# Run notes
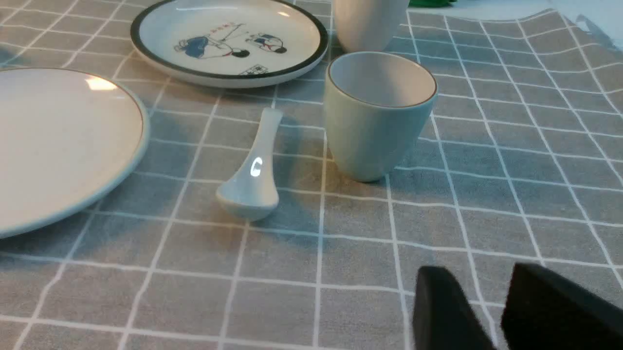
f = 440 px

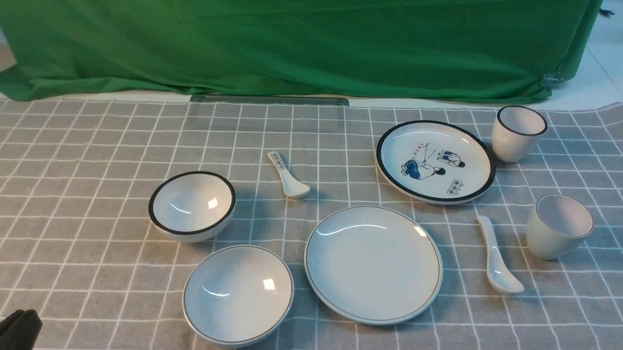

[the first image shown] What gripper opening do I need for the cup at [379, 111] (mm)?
A grasp on the cup at [379, 111] requires a jaw opening of about 69 mm.
